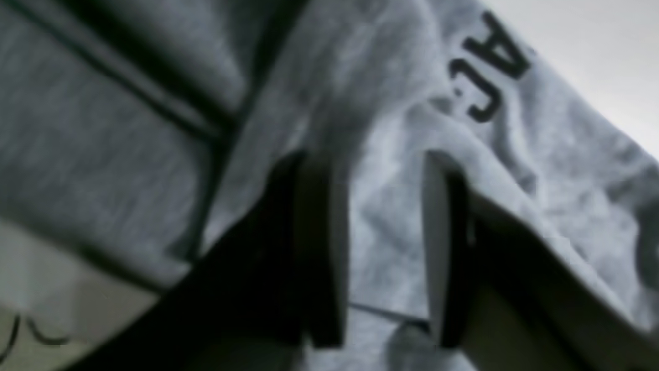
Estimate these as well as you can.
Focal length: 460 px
Does point (597, 22) sit beyond the 7.3 inches mark from the camera? Yes or no?

Yes.

Does point (542, 163) sit beyond the 7 inches mark from the camera? Yes or no?

Yes.

Does point (51, 121) sit beyond the 20 inches mark from the camera? Yes or no?

No.

Does point (55, 300) sit beyond the 5 inches mark from the camera? Yes or no?

Yes.

Does point (75, 284) sit beyond the 4 inches mark from the camera? Yes or no?

Yes.

Does point (199, 47) sit beyond the 14 inches mark from the camera? Yes or no?

No.

